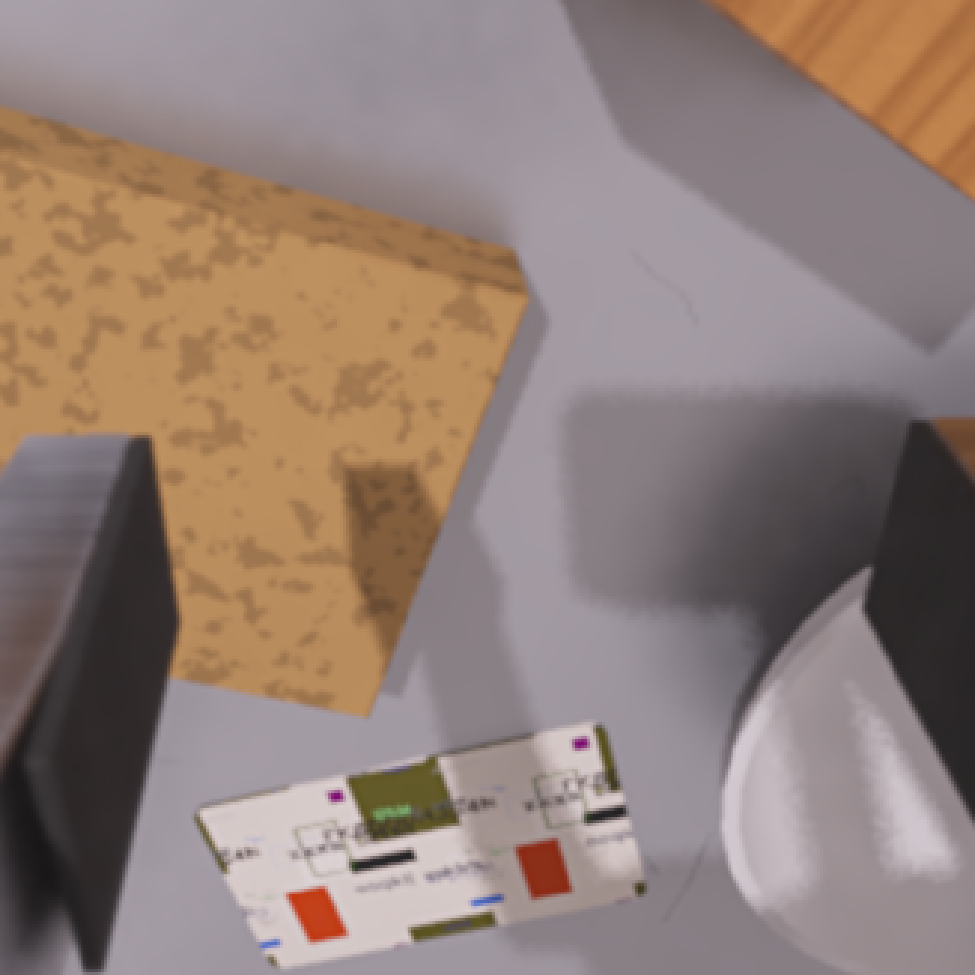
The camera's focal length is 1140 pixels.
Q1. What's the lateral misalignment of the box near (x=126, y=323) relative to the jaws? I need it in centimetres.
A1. 5 cm to the left

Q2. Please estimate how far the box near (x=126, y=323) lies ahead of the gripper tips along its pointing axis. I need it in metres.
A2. approx. 0.07 m

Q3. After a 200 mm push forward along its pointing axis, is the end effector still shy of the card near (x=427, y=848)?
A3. no

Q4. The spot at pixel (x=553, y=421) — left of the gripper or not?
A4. no

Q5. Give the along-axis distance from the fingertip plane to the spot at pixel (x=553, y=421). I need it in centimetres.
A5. approx. 9 cm

